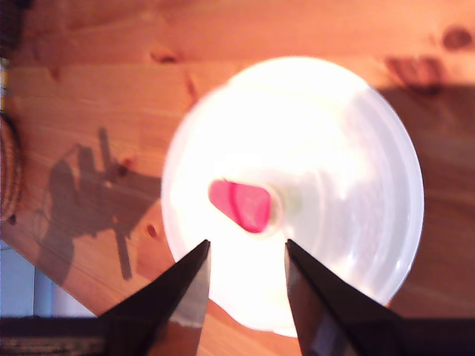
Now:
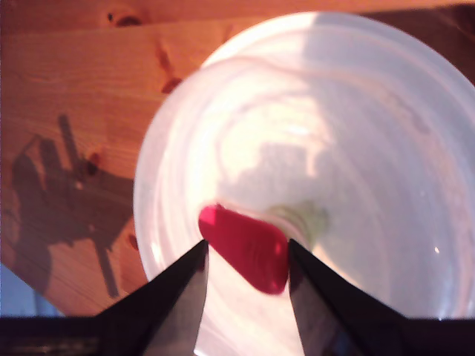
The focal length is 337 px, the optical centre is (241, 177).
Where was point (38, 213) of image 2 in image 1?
[69, 210]
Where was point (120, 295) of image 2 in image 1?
[133, 279]
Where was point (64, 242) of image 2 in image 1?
[88, 235]
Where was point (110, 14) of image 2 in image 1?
[152, 54]
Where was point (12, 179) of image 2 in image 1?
[48, 181]
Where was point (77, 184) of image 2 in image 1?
[108, 184]
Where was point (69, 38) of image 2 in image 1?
[118, 69]
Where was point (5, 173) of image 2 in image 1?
[43, 176]
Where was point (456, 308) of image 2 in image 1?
[382, 258]
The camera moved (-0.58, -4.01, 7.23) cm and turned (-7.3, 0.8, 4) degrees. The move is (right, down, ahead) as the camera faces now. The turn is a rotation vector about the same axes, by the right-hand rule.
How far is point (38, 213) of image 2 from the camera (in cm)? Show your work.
Match in image 1: (69, 210)
Lens distortion: small
With the camera's turn undone = (69, 210) rotated by (7.3, -0.8, -4) degrees = (65, 179)
Disparity in y = 179 − 213 = -34 px
Pixels from centre = 179 − 177 = 2 px
Depth = (focal length × move down − pixels from centre × move ahead) ÷ disparity = (337 × (-4.01) − 2 × 7.23) ÷ (-34) = (-1351.37 − 14.46) ÷ (-34) = -1365.83 ÷ (-34) = 40.2 cm
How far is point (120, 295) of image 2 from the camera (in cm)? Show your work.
Match in image 1: (133, 279)
Lens distortion: small
With the camera's turn undone = (133, 279) rotated by (7.3, -0.8, -4) degrees = (137, 241)
Disparity in y = 241 − 295 = -54 px
Pixels from centre = 241 − 177 = 64 px
Depth = (focal length × move down − pixels from centre × move ahead) ÷ disparity = (337 × (-4.01) − 64 × 7.23) ÷ (-54) = (-1351.37 − 462.72) ÷ (-54) = -1814.09 ÷ (-54) = 33.6 cm
